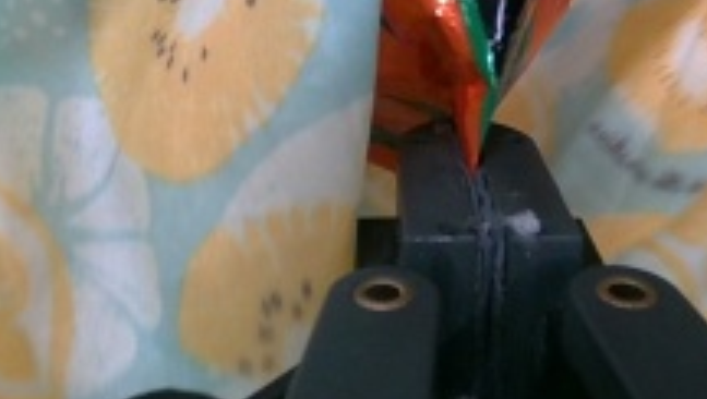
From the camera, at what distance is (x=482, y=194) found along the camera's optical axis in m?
0.092

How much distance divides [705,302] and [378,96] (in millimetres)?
97

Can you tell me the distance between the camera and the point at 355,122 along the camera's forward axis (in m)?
0.112

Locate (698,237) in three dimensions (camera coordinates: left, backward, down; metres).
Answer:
(-0.083, -0.166, 0.009)

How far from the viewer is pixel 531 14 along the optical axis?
0.094m

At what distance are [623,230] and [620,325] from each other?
107mm

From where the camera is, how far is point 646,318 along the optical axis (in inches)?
2.76

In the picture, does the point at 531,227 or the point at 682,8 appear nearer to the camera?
the point at 531,227

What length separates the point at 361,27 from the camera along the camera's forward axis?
0.104 metres

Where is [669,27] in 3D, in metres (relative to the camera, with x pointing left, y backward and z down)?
(-0.083, -0.178, -0.045)

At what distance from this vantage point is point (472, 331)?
0.284ft

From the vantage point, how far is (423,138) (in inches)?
4.63

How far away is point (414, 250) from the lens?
0.084 metres

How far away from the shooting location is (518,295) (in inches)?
3.34

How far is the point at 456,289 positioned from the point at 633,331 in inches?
0.89

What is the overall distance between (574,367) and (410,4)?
0.177ft

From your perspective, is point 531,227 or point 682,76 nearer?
point 531,227

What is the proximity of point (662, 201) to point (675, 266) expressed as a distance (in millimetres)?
16

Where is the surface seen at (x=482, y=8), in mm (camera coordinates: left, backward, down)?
(-17, -91, -25)
